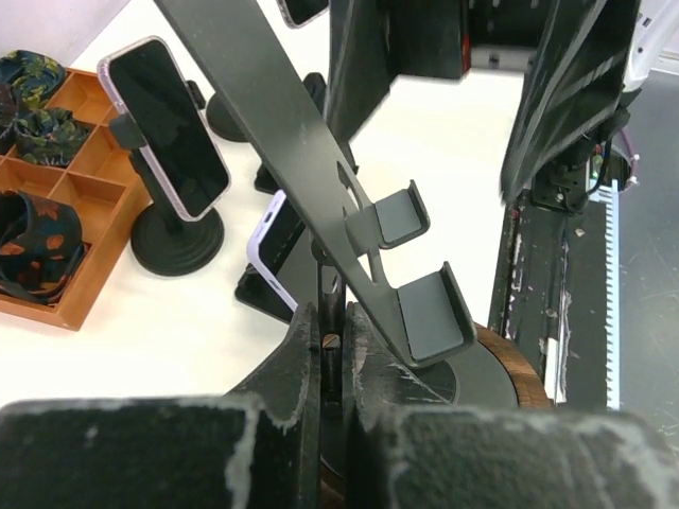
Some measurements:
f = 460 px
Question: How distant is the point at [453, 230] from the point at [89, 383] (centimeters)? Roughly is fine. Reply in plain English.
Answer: The point at [89, 383] and the point at [453, 230] sit about 45 centimeters from each other.

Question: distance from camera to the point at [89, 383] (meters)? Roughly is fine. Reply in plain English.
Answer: Along the camera's viewing axis, the point at [89, 383] is 0.48 meters out.

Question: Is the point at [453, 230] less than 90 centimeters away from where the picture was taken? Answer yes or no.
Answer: yes

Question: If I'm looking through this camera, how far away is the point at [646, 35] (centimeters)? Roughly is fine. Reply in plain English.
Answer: The distance between the lens and the point at [646, 35] is 48 centimeters.

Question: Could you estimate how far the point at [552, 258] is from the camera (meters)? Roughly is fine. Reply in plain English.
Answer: The camera is separated from the point at [552, 258] by 0.57 meters.

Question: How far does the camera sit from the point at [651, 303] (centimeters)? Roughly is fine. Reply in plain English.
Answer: Relative to the camera, the point at [651, 303] sits at a depth of 54 centimeters.

